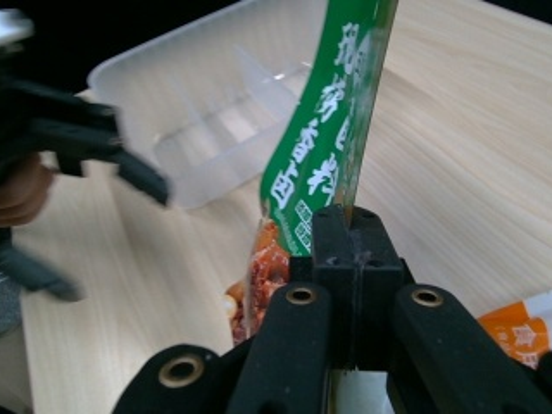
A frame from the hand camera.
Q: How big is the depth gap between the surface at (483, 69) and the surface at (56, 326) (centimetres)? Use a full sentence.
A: The range offset of the surface at (483, 69) beyond the surface at (56, 326) is 7.5 cm.
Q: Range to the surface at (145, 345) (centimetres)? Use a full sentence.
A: In camera coordinates, the surface at (145, 345) has a depth of 27.7 cm.
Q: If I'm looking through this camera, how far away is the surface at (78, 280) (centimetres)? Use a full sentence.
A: The camera is separated from the surface at (78, 280) by 32.9 cm.
